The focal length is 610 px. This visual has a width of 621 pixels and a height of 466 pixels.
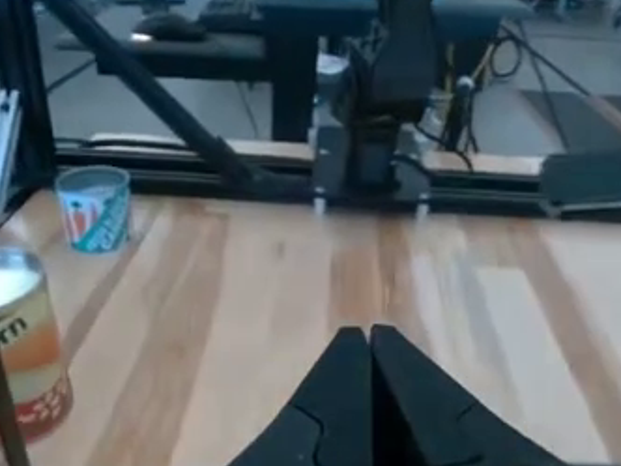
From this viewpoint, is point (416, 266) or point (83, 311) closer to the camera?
point (83, 311)

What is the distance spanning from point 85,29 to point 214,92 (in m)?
0.47

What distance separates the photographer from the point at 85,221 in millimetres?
528

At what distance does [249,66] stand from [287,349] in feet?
2.33

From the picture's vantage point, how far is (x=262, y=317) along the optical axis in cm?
47.1

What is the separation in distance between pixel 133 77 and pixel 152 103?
3.0 cm

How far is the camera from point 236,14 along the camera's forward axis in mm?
1094

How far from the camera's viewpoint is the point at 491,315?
0.49 meters

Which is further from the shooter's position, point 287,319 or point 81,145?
point 81,145

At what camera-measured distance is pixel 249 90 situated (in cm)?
105.4

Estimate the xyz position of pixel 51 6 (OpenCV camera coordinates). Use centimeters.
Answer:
(-24.0, -20.9, 56.2)

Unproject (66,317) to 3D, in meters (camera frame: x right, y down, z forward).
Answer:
(-0.187, 0.064, 0.457)

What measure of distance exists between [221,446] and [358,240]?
0.28 metres

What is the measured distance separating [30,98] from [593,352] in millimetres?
558

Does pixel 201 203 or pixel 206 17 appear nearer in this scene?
pixel 201 203

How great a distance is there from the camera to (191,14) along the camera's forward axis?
1123mm

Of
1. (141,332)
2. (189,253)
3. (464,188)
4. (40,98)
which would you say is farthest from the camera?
(464,188)

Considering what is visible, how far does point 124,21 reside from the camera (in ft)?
3.58

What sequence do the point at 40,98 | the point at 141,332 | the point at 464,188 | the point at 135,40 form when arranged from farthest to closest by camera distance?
the point at 135,40, the point at 464,188, the point at 40,98, the point at 141,332

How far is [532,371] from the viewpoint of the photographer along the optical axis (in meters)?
0.43

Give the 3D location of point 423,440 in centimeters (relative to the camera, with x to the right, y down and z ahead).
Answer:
(1.2, 2.3, 6.6)

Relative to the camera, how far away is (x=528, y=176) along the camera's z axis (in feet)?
2.32

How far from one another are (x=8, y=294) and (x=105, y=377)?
109 millimetres
